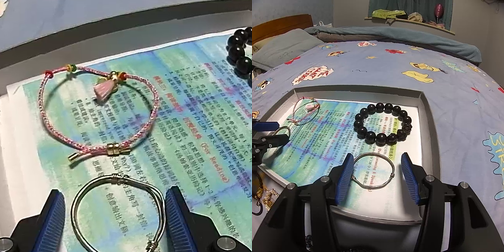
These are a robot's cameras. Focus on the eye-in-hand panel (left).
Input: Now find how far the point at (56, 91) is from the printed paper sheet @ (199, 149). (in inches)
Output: 4.0
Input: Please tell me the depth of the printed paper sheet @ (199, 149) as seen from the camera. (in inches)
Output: 5.8
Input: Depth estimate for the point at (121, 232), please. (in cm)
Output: 11.6
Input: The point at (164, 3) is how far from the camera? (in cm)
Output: 25.4
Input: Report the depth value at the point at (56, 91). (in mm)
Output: 171
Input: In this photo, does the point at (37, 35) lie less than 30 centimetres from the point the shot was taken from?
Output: Yep
